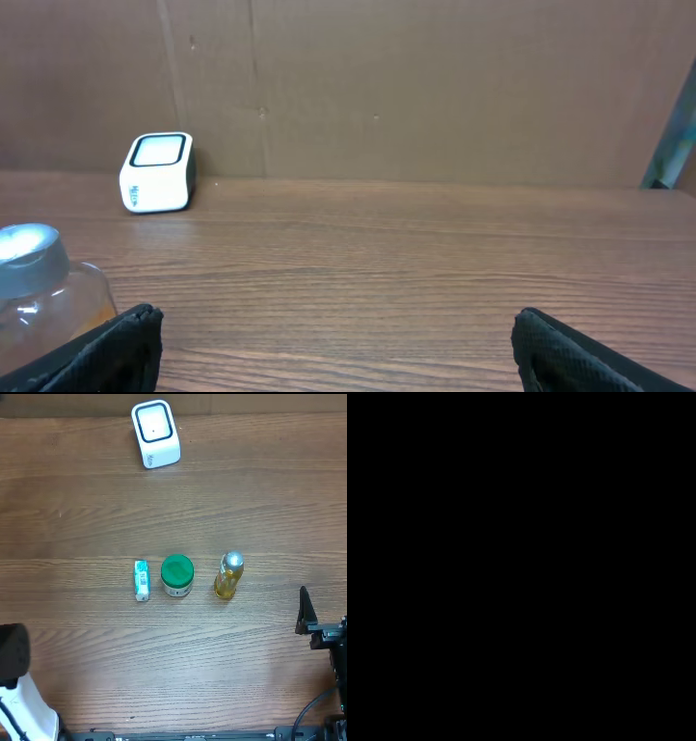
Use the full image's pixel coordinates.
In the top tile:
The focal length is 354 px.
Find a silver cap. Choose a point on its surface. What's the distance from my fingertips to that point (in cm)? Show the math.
Where the fingertips would meet: at (343, 324), depth: about 9.5 cm
Silver cap: at (27, 245), depth: about 16.7 cm
Ahead = object depth - fingertip depth = 16.7 - 9.5 = 7.2 cm
Right of the fingertips: about -15.1 cm
Down from the fingertips: about -1.0 cm
Distance = sqrt(ahead^2 + right^2 + down^2) = sqrt(7.2^2 + (-15.1)^2 + (-1.0)^2) = 16.8 cm
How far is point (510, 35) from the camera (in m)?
0.525
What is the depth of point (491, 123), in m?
0.582
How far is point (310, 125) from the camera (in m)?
0.603
